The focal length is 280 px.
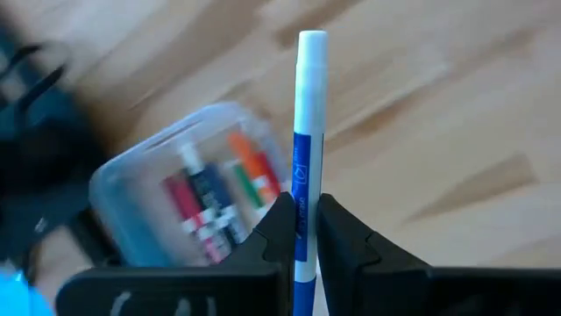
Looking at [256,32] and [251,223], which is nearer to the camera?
[256,32]

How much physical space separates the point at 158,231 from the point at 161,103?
0.455 ft

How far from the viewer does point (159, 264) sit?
0.975 ft

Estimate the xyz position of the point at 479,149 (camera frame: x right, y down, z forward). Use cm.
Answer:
(17.6, -1.0, 25.2)

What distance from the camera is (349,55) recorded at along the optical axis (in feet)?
0.821

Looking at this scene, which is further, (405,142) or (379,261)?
(405,142)

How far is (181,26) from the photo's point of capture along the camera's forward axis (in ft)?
0.868

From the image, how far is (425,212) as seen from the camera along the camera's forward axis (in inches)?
10.65

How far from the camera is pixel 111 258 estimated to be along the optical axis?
301 millimetres

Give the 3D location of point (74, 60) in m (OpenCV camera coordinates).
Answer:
(-0.211, -0.102, 0.285)

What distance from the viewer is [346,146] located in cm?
26.7

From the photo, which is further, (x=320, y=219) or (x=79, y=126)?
(x=79, y=126)

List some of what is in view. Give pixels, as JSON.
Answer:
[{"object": "blue marker", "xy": [306, 144]}]

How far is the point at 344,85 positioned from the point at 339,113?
25 millimetres

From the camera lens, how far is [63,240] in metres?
0.330

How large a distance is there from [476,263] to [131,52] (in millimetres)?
395

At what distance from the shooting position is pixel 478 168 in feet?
0.838

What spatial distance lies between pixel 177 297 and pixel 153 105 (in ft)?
0.933
